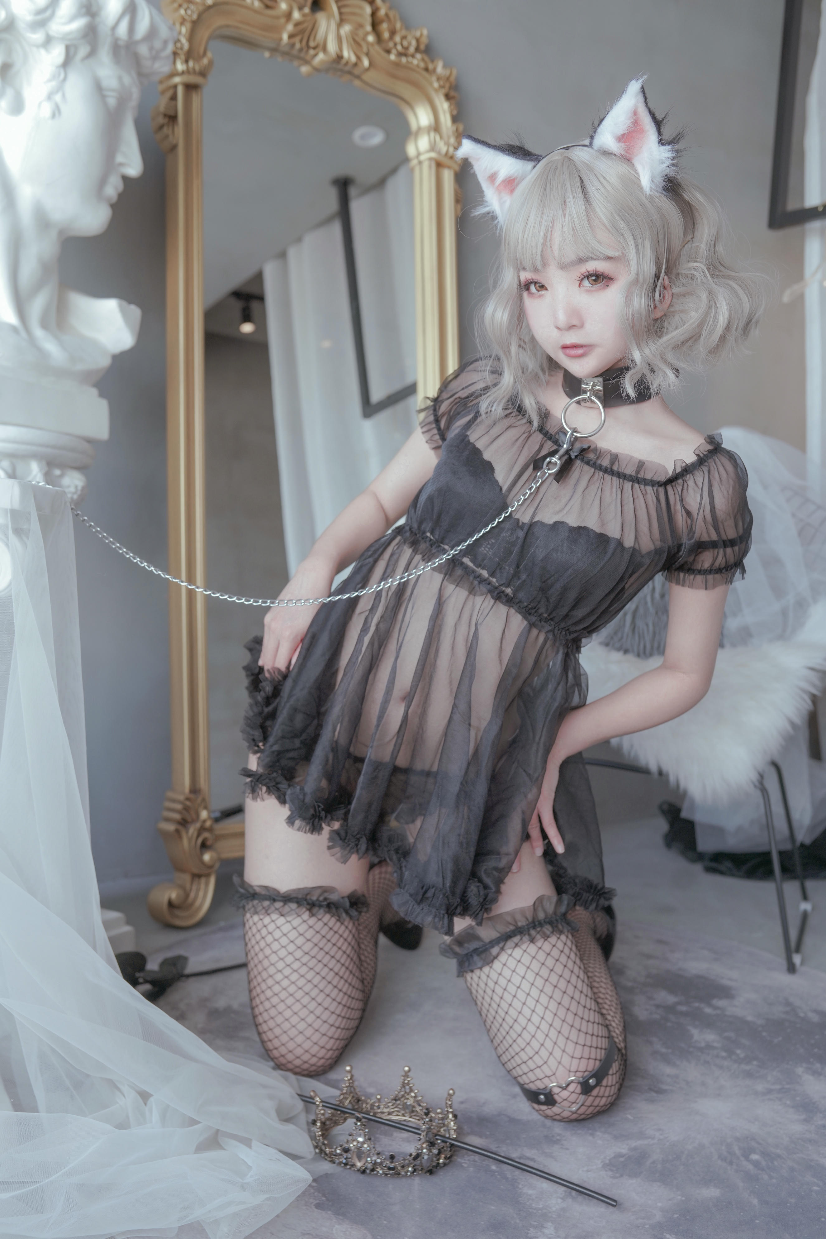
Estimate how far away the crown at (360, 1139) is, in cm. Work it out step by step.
Opposite edges: (312, 1123), (456, 1123)
Physical span ~ 15.6 cm
Span in the image = 456 - 312 = 144 px
Focal length ~ 1200 px
Depth = focal length * physical span / span in the image = 1200 * 15.6 / 144 = 130.0 cm
